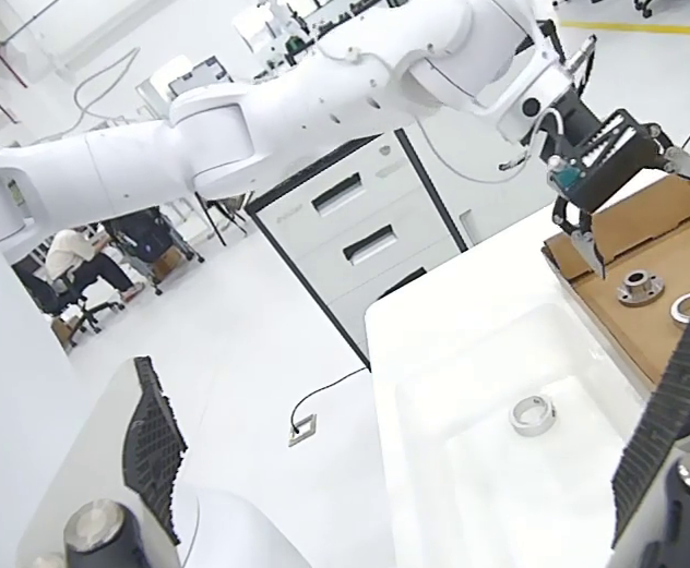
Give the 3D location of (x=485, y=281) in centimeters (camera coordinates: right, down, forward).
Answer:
(21.0, -0.1, 81.3)

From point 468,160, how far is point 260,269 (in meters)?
3.404

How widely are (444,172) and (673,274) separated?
628 millimetres

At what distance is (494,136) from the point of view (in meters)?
1.105

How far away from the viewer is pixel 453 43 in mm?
438

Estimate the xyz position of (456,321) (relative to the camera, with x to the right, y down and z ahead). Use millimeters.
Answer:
(157, 58, 775)

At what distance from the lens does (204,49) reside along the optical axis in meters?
6.510

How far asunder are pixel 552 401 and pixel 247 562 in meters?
0.340

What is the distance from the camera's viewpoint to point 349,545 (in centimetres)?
153.5

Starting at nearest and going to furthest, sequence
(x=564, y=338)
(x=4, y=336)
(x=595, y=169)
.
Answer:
1. (x=595, y=169)
2. (x=4, y=336)
3. (x=564, y=338)

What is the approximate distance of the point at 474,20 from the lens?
43.4 cm

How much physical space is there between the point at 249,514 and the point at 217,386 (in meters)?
2.675

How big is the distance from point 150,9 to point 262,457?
231.13 inches

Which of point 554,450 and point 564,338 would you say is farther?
point 564,338

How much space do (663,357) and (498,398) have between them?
0.190 metres

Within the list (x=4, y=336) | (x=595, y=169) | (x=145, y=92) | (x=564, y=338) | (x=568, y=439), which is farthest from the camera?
(x=145, y=92)

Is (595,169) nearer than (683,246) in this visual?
Yes

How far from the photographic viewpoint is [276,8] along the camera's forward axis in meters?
6.111

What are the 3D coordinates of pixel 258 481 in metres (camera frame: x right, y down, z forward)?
(-0.367, 0.798, 2.120)

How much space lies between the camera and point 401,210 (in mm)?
1167

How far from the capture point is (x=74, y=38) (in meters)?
6.531

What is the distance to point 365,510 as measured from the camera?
5.274 feet

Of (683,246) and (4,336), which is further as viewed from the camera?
(683,246)
